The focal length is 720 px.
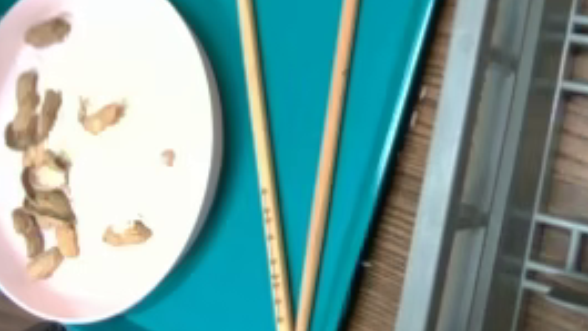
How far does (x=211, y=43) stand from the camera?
1.245ft

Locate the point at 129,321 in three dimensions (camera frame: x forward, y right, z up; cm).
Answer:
(40.1, -8.4, -8.0)

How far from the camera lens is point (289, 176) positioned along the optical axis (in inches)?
13.78

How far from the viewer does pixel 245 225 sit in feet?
1.194

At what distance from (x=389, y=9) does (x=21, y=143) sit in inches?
8.94

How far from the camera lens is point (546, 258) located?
0.279m

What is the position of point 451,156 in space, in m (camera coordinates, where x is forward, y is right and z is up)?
(0.204, 0.045, 0.003)

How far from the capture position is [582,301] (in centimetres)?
25.1

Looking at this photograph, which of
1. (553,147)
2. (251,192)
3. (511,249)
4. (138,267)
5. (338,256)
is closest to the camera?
(511,249)

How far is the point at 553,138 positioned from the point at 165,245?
0.672ft

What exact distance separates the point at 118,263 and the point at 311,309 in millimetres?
116

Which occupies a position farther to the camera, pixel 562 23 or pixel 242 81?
pixel 242 81

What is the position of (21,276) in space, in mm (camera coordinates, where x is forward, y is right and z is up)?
(429, -148, -60)

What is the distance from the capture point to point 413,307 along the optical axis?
209 millimetres

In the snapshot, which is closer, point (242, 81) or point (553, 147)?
point (553, 147)

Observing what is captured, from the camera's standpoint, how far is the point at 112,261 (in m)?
0.402

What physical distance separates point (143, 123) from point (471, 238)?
210 mm

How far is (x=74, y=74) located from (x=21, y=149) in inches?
2.07

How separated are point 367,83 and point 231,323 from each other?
13.5 centimetres

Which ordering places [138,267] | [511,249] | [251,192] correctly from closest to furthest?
[511,249] → [251,192] → [138,267]

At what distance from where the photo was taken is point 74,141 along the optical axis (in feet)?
1.330

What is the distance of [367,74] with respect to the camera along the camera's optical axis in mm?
330
